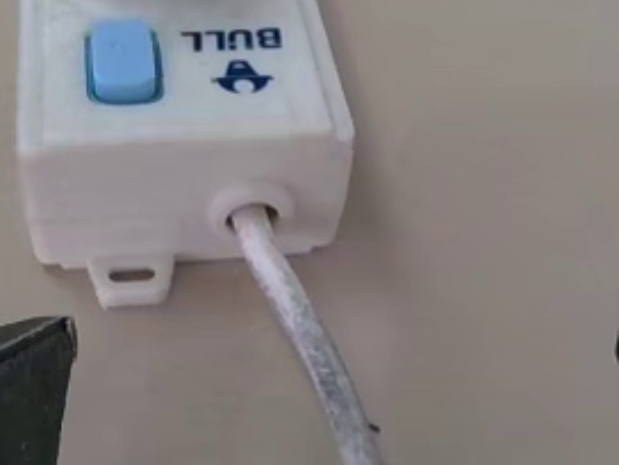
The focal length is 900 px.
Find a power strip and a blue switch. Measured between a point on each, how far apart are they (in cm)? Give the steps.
Power strip: pixel (180, 101), depth: about 15.7 cm
Blue switch: pixel (124, 64), depth: about 15.7 cm
Gap across the image: about 1.2 cm
Depth gap = 15.7 - 15.7 = 0.0 cm
Straight-line distance = sqrt(gap across the image^2 + depth gap^2) = sqrt(1.2^2 + 0.0^2) = 1.2 cm
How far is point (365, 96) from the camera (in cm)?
21.7
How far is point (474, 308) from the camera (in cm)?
18.0
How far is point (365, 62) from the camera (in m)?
0.225
